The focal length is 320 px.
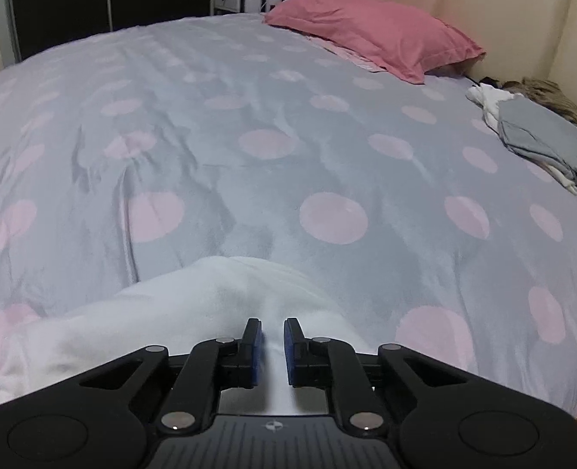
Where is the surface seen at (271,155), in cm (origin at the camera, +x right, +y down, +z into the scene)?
(-2.0, -9.5, 37.7)

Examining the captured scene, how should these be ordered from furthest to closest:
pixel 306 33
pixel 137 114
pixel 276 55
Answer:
pixel 306 33 → pixel 276 55 → pixel 137 114

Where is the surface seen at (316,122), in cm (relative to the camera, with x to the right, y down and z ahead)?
(4.3, -16.8, 45.8)

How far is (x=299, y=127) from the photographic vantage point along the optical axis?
437mm

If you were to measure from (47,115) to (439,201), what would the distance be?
25.93 inches

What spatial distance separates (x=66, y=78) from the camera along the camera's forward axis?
600 millimetres

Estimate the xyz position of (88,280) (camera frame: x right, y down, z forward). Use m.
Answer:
(-0.164, 0.036, 0.225)

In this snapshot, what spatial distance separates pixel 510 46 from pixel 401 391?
1116 mm

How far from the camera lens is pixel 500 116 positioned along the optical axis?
0.538 meters

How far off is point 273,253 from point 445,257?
0.554 feet

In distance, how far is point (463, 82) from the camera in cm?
81.8

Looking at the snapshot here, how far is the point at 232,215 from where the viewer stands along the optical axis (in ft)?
0.977

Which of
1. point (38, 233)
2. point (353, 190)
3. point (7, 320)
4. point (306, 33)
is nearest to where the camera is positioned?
point (7, 320)

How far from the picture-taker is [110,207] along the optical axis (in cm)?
28.7

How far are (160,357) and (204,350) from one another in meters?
0.014

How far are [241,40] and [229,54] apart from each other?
182mm

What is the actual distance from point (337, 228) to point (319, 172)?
3.61 inches

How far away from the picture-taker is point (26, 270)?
221mm

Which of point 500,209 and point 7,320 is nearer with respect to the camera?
point 7,320

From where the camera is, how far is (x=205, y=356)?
8.6cm

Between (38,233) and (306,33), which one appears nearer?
(38,233)

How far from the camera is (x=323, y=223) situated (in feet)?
0.996

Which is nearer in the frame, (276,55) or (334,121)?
(334,121)
